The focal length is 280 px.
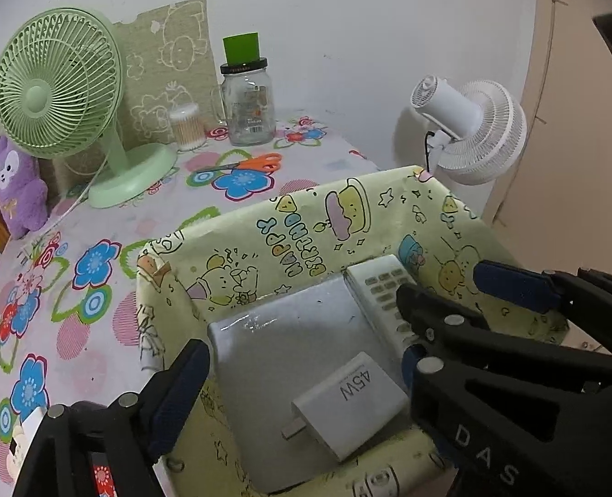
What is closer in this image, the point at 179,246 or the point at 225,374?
the point at 179,246

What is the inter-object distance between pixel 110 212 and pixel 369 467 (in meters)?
0.428

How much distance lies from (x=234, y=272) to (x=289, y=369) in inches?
2.97

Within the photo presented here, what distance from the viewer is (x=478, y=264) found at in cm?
13.9

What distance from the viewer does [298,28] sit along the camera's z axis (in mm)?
428

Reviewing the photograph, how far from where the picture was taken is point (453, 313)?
0.300ft

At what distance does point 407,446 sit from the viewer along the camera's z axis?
86 mm

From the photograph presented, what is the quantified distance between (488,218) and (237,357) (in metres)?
1.298

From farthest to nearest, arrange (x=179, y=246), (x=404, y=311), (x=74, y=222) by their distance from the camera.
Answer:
(x=74, y=222) → (x=179, y=246) → (x=404, y=311)

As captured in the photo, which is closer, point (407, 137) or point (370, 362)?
point (370, 362)

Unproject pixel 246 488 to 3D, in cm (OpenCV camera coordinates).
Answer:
(-3.0, 12.0, 10.0)

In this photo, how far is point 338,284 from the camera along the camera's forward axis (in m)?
0.224

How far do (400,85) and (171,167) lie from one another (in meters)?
0.565

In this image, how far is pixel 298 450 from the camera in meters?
0.138

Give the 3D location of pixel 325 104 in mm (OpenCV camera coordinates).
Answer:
(43, -324, 573)

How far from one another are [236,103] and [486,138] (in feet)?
1.655

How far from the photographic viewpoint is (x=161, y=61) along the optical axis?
37.5 cm

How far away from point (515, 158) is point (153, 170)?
690 millimetres

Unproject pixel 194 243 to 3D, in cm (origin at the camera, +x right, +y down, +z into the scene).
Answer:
(-6.2, -0.3, 14.8)

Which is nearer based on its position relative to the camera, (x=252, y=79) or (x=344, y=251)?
(x=344, y=251)

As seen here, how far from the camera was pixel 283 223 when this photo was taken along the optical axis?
0.544ft

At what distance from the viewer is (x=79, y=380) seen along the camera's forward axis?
171 millimetres

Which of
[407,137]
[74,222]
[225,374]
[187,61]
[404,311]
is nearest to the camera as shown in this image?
[404,311]
